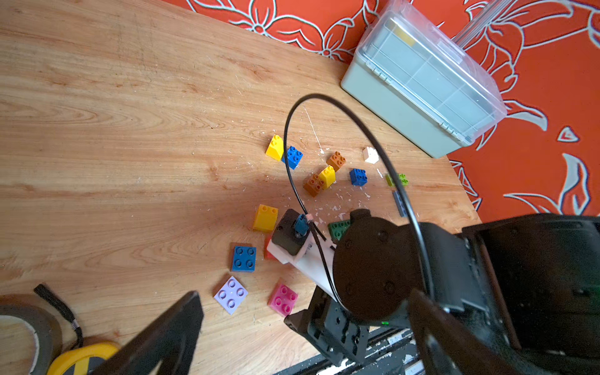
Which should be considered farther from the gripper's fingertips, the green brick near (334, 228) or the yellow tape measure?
the green brick

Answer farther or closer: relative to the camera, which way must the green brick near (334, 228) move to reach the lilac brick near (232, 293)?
closer

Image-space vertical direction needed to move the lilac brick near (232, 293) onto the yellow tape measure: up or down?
down

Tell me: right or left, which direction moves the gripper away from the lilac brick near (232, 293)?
right

